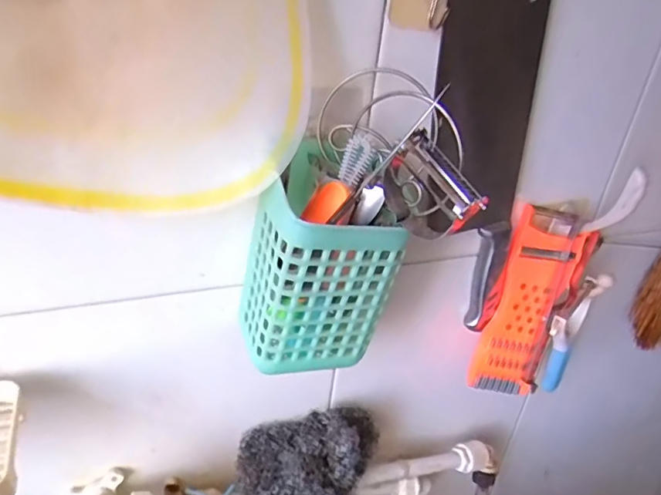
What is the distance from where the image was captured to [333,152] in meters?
0.322

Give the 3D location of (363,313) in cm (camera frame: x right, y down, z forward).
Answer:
(2.1, 4.2, 32.7)

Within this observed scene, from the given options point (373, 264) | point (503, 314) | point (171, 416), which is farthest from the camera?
point (503, 314)

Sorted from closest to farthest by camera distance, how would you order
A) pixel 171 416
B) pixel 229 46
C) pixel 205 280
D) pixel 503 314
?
pixel 229 46 < pixel 205 280 < pixel 171 416 < pixel 503 314

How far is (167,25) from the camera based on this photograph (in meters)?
0.262

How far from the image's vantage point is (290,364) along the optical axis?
1.086 ft

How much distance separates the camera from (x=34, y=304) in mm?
312

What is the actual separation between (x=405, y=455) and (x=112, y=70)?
0.465 metres

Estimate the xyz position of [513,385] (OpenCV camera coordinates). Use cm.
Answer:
(16.8, 12.7, 47.0)

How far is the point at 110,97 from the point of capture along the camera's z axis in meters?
0.268

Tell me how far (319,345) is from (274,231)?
0.276ft

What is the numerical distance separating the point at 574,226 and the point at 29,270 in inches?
15.90

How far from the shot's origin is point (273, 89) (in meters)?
0.276

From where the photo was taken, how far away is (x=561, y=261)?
17.26 inches

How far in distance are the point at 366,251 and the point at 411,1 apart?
157mm

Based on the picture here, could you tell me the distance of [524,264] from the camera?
0.436 meters

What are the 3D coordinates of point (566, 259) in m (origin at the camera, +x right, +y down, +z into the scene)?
(0.202, 0.010, 0.440)

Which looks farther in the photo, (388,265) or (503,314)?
(503,314)

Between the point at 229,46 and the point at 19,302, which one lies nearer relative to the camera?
the point at 229,46

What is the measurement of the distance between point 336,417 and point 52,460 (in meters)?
0.215

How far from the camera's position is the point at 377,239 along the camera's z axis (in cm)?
29.5

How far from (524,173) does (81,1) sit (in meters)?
0.675

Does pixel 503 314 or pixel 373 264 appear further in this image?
pixel 503 314
